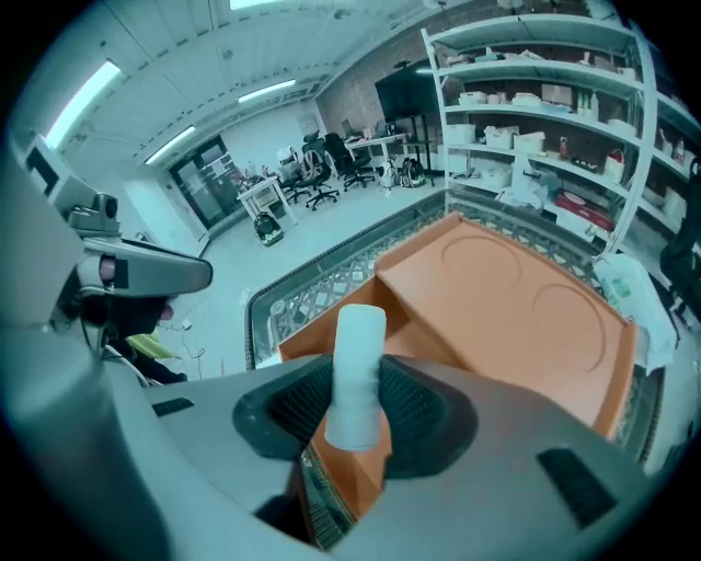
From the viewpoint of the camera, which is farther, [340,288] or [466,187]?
[466,187]

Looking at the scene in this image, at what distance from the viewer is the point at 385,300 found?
198 mm

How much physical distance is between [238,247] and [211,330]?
6.007 ft

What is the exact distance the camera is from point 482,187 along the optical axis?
138.2 centimetres

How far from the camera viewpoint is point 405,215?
39.4cm

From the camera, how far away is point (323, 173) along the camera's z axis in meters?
2.265

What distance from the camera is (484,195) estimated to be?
1.499 meters

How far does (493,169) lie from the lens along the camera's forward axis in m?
1.447

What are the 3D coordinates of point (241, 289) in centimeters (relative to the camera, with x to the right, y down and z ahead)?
(-132.8, 16.1, 162.4)

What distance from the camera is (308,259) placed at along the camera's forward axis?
162.3 cm

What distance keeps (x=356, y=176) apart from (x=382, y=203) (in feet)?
4.058

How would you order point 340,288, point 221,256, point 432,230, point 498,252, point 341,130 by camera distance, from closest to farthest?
point 498,252
point 432,230
point 340,288
point 221,256
point 341,130

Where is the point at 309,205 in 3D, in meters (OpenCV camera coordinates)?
(-0.898, -1.260, 2.767)

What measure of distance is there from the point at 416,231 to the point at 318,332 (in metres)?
0.285

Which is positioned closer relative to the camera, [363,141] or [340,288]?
[340,288]

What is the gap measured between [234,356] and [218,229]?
4641mm

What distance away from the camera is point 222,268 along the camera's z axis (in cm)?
221.3
